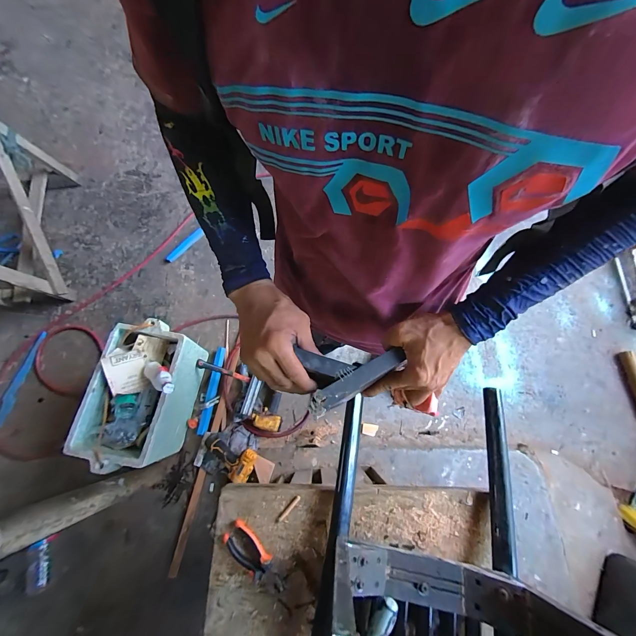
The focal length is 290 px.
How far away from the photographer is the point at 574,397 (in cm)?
133.1

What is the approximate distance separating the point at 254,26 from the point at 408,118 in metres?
0.097

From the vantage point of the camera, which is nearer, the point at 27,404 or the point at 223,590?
the point at 223,590

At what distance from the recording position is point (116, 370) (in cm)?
92.8

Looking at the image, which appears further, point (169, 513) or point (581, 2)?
point (169, 513)

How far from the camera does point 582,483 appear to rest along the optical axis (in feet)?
3.804

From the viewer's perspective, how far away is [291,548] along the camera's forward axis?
587mm

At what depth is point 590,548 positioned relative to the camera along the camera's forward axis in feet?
3.472

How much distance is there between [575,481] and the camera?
3.813ft

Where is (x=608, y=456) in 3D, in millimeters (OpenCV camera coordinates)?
(1254, 596, 1256)

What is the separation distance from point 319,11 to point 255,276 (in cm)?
25.6

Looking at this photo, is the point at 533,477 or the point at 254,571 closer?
the point at 254,571

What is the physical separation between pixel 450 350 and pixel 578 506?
1.310m

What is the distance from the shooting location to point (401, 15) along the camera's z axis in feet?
0.445

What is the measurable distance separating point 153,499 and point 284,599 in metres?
0.743

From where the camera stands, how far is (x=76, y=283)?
129.9 centimetres

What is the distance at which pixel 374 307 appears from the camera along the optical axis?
37.2 centimetres

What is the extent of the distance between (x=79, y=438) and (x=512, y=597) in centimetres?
111.8

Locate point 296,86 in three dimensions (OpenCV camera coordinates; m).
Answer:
(-0.013, -0.139, 0.175)

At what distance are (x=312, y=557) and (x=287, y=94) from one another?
0.737m

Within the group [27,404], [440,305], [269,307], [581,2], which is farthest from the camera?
[27,404]

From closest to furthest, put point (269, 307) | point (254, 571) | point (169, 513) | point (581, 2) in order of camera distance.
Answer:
point (581, 2)
point (269, 307)
point (254, 571)
point (169, 513)

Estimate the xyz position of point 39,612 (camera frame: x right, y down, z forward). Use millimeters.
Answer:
(-920, 973, 961)
